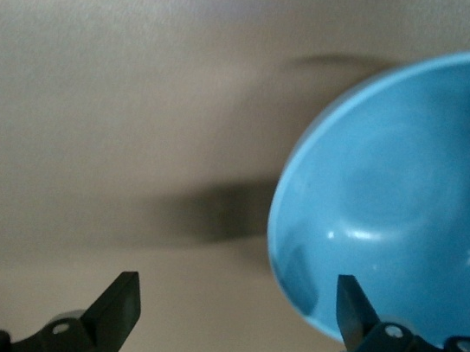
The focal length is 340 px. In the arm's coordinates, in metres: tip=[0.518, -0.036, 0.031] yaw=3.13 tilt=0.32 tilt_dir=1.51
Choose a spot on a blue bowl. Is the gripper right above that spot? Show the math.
Blue bowl: at (404, 194)
Where the gripper would land: (243, 243)
Gap right in the image ≈ 0.089 m
Gap up in the image ≈ 0.035 m
Image right, in the arm's axes = (cos(yaw), sin(yaw)) = (cos(3.13), sin(3.13)) = (-1.000, 0.012)
Image up, in the arm's axes = (-sin(yaw), cos(yaw)) = (-0.012, -1.000)
Move = gap right × image right + gap up × image up = 0.089 × (-1.000, 0.012) + 0.035 × (-0.012, -1.000) = (-0.089, -0.034) m
Target = tip + move = (0.518, -0.036) + (-0.089, -0.034) = (0.429, -0.070) m
Distance to move = √((-0.089)² + (-0.034)²) = 0.095 m
Lined up (within 0.02 m)? 0.095 ≥ 0.02, so no
